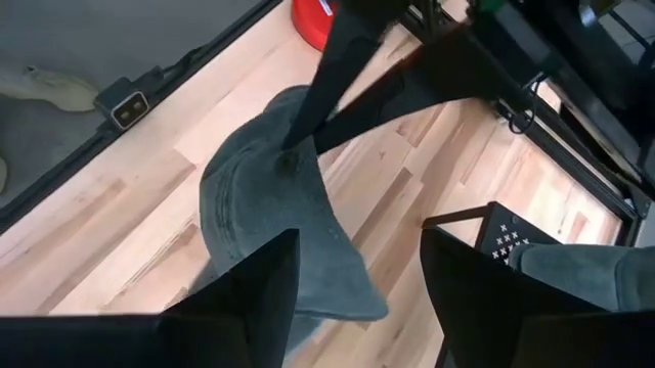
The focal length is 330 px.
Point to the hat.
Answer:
(271,230)

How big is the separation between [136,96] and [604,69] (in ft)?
1.411

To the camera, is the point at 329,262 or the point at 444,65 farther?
the point at 329,262

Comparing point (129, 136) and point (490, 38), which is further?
point (129, 136)

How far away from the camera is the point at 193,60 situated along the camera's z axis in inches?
18.31

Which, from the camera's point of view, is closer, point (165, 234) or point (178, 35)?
point (165, 234)

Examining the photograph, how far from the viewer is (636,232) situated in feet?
2.002

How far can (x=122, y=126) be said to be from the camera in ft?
1.308

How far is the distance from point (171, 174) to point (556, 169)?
2.145 feet

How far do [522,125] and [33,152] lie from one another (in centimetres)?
140.9

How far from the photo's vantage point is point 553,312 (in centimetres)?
5.6

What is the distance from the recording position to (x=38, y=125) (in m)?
1.093

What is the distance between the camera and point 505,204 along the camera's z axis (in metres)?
0.561

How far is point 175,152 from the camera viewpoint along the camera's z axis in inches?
16.84

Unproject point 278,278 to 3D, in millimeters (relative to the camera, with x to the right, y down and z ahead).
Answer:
(-13, 22, 77)

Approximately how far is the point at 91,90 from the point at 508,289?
4.822ft

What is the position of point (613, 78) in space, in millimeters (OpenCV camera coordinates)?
(80, -30, 93)

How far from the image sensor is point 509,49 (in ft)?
0.286
